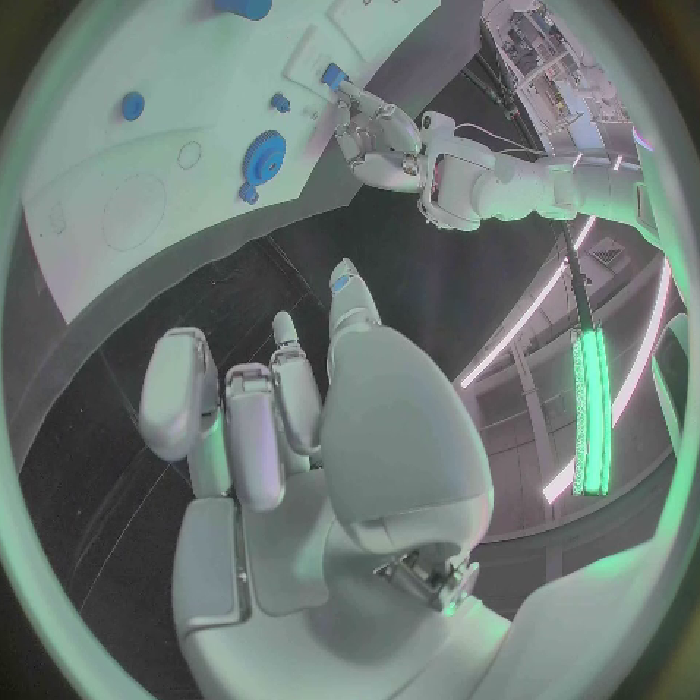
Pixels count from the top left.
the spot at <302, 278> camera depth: 94 cm
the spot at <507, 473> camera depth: 198 cm
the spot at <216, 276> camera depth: 62 cm
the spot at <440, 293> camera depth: 106 cm
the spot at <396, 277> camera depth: 103 cm
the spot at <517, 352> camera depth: 214 cm
